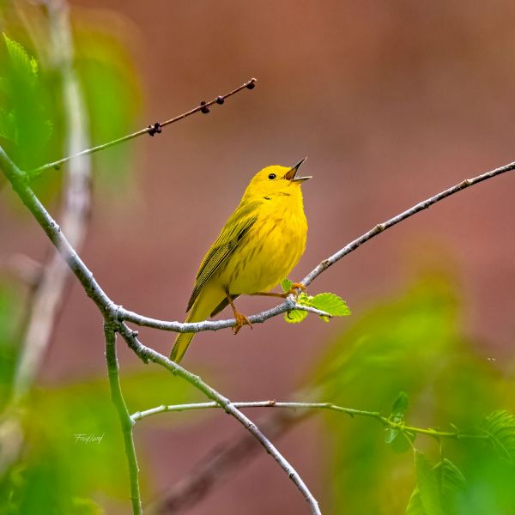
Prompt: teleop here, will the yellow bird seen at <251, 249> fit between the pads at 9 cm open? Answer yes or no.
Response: yes

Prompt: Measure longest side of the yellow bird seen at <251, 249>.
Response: Around 11.3 cm long.

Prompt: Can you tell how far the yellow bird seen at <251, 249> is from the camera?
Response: The yellow bird seen at <251, 249> sits about 55.1 cm away.

